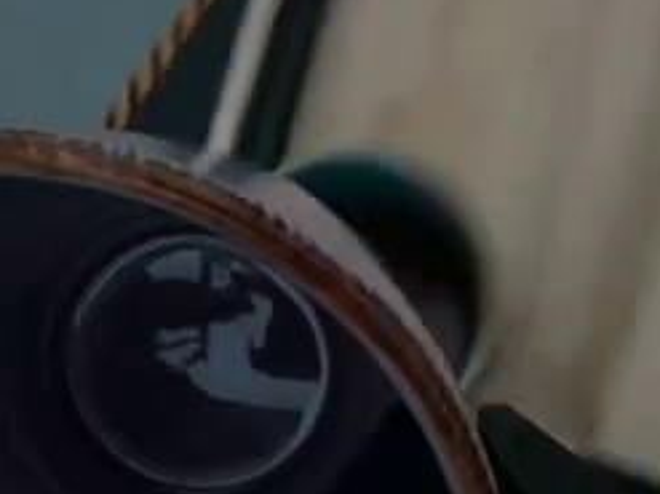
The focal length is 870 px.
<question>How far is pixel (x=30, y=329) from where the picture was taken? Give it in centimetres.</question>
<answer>15 centimetres</answer>
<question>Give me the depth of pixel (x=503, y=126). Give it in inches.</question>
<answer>15 inches</answer>
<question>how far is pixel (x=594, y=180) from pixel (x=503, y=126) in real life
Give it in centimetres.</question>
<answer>5 centimetres</answer>
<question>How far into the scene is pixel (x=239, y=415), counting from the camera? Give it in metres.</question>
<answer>0.16 metres</answer>
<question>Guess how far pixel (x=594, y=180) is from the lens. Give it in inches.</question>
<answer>15 inches</answer>
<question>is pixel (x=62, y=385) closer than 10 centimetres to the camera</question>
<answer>no</answer>
